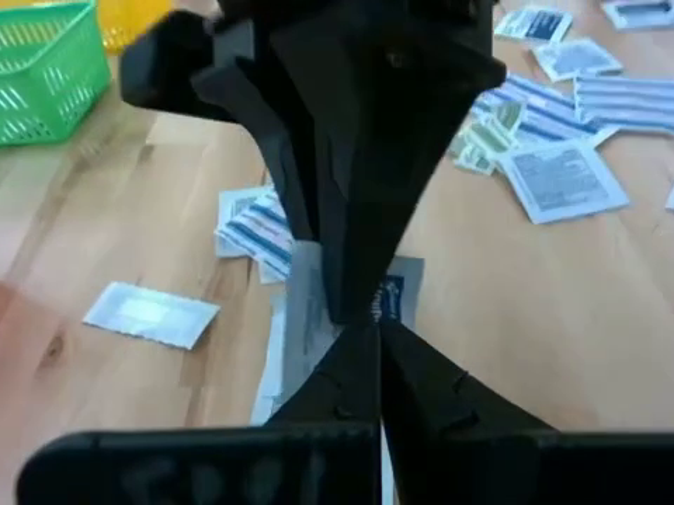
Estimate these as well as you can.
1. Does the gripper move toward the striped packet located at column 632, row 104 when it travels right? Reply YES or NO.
YES
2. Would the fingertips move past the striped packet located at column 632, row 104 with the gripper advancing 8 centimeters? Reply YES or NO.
NO
